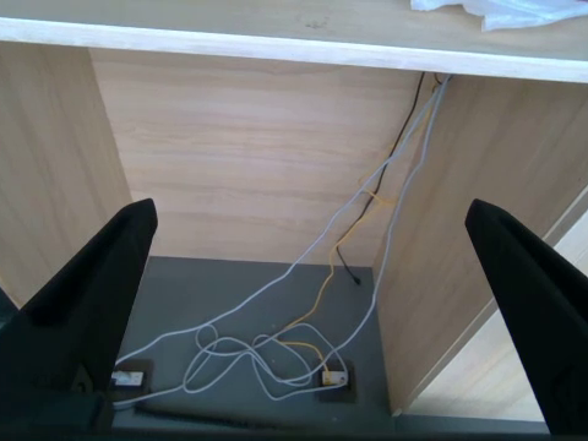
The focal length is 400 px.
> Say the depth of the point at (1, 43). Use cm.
60.1 centimeters.
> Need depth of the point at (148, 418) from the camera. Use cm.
103.8 centimeters.
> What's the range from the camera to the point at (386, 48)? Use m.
0.345 meters.
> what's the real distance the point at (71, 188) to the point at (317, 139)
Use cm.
55.6 centimeters.
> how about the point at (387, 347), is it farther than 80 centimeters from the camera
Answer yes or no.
Yes.
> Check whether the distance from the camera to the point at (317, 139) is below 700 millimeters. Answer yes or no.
No.
